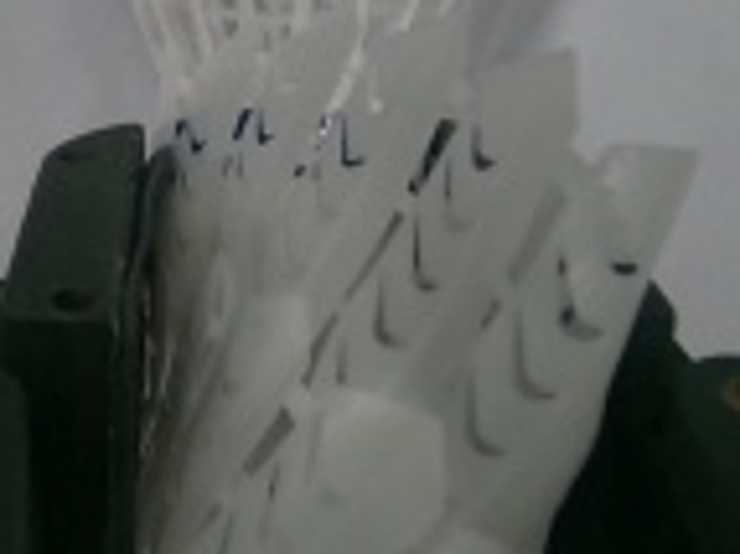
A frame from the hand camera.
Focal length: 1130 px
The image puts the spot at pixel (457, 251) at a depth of 8 centimetres.
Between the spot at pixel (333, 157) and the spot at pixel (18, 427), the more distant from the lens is the spot at pixel (333, 157).
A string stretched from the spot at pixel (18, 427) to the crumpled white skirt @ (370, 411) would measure 2 centimetres.
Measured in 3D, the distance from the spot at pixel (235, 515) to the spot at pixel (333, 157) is 3 centimetres.
